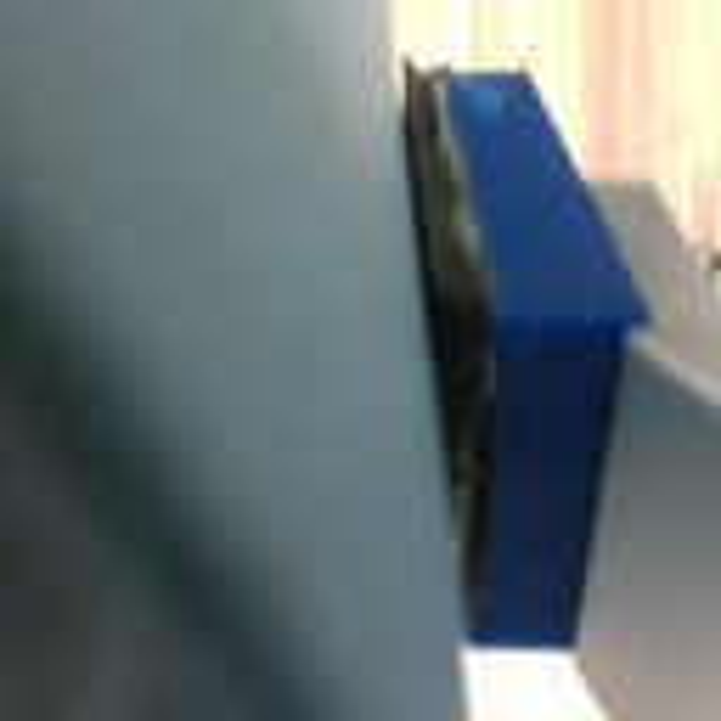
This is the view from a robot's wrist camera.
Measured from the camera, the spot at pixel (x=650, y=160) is 61.5 centimetres away.
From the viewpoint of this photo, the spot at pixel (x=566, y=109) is 60.5 centimetres away.
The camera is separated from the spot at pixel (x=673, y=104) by 61.4 centimetres.
